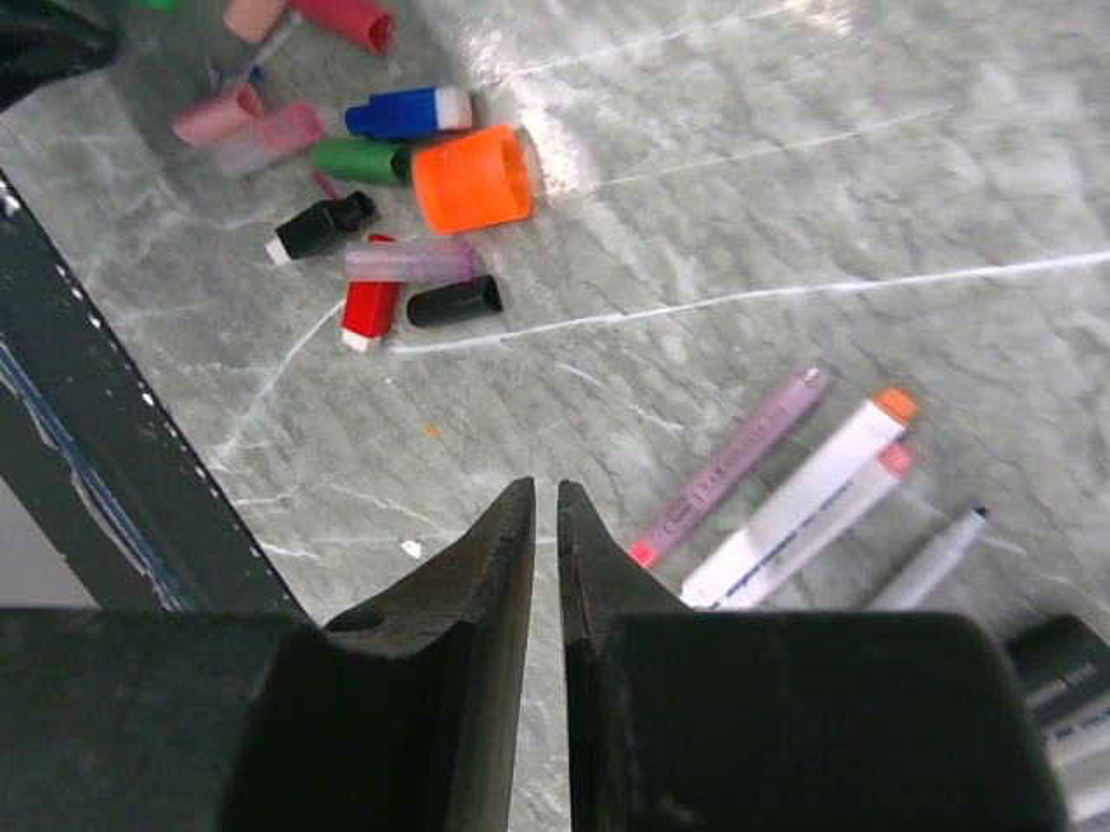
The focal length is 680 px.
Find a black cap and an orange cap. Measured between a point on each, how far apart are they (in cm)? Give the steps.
Black cap: at (476, 299), depth ≈ 21.7 cm
Orange cap: at (472, 177), depth ≈ 20.0 cm
Gap in the image plane ≈ 3.3 cm
Depth gap = 21.7 - 20.0 = 1.7 cm
Straight-line distance = √(gap in the image plane² + depth gap²) = √(3.3² + 1.7²) = 3.7 cm
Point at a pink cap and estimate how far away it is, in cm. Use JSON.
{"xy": [226, 113], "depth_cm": 22.6}
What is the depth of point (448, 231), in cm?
21.2
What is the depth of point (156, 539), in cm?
31.6
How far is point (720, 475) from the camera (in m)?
0.219
